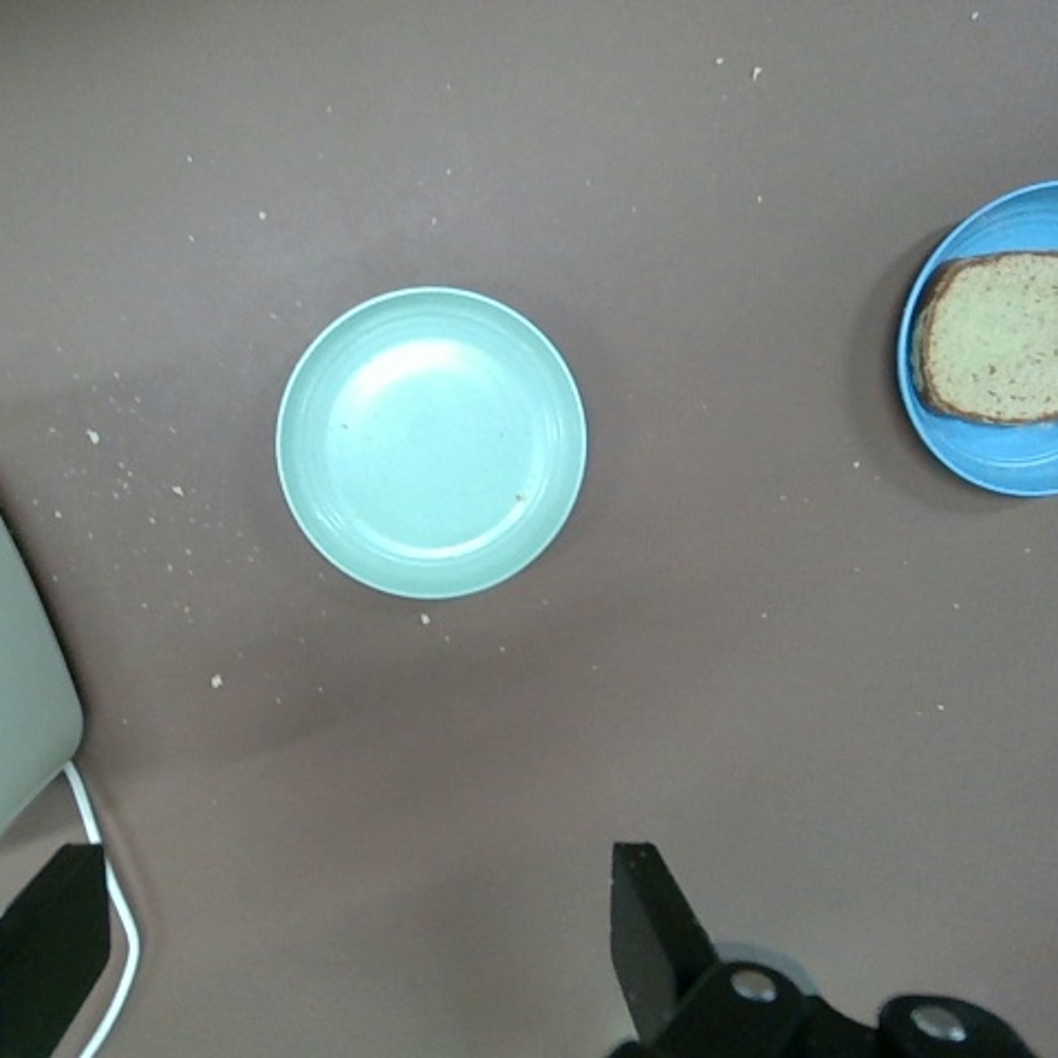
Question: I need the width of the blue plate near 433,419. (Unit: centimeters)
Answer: 19.6 centimeters

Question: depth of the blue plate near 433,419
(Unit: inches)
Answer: 22.0 inches

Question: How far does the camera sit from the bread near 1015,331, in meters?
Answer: 0.539 meters

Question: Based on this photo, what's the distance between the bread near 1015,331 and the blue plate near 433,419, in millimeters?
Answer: 375 millimeters

